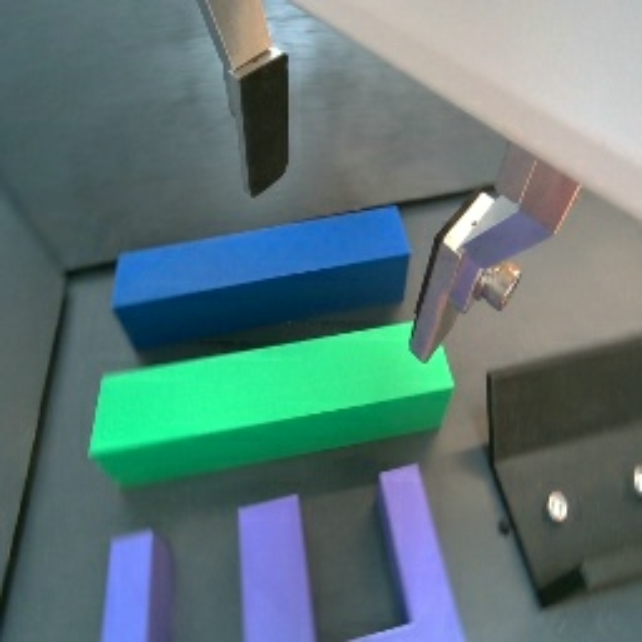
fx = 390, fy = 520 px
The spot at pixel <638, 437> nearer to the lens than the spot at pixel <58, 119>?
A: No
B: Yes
B
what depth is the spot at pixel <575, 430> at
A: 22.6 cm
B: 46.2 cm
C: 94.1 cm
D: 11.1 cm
A
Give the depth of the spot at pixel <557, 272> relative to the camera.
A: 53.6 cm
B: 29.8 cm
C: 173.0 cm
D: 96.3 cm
B
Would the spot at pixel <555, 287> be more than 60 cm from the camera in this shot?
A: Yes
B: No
B
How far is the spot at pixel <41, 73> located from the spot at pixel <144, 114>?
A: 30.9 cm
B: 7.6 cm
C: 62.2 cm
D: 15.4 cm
B
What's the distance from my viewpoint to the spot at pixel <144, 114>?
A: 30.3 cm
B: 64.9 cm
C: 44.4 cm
A
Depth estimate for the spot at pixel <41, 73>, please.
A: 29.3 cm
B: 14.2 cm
A
